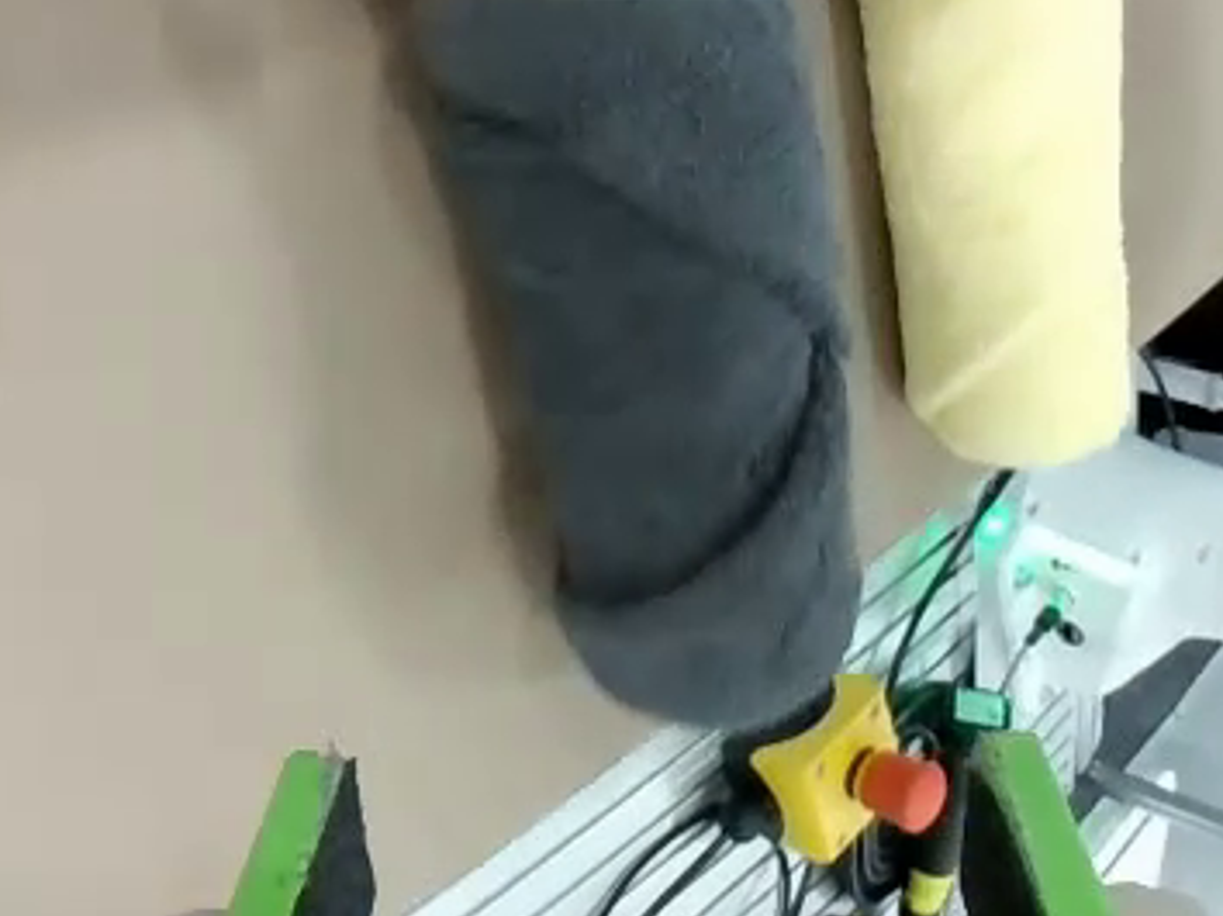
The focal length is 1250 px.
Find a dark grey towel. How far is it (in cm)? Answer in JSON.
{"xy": [606, 19], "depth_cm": 22.2}
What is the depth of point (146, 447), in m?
0.243
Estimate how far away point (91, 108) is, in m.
0.218
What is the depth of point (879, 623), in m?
0.738
